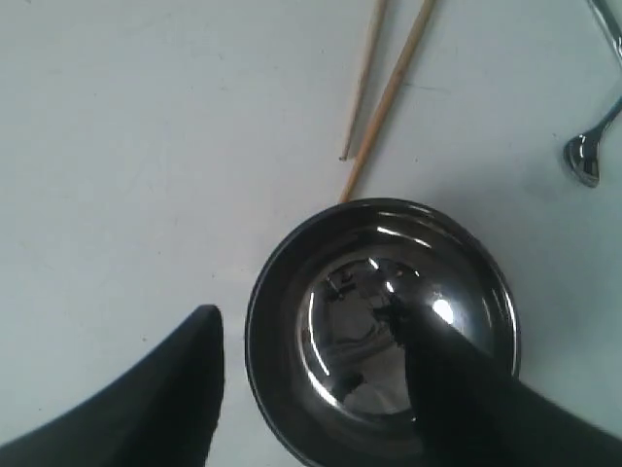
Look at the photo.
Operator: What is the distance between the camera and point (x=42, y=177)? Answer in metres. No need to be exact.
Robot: Roughly 0.25 m.
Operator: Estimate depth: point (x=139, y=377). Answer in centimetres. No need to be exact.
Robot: Close to 8 cm.
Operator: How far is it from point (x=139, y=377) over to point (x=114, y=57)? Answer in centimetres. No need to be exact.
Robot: 23 cm
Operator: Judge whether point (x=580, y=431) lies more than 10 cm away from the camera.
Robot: No.
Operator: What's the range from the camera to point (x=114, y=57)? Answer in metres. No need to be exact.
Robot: Maybe 0.27 m.
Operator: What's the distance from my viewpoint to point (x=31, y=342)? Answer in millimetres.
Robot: 233 mm or so.
